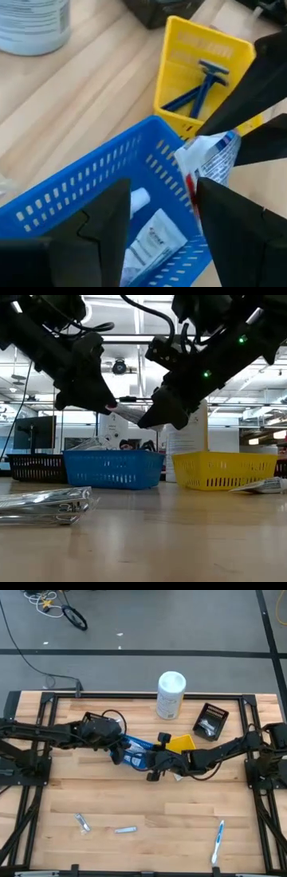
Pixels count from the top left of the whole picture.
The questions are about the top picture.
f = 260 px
### How far does the TCP still need to travel forward to reach the level of the yellow bin located at (203,56)?
Roughly 261 mm ahead of the tips.

### Robot, how far up or down in your own frame do you need to shift to line up with the yellow bin located at (203,56)?
I'd say 51 mm up.

### How far does the yellow bin located at (203,56) sit to either side of the jaws?
Roughly 70 mm to the right.

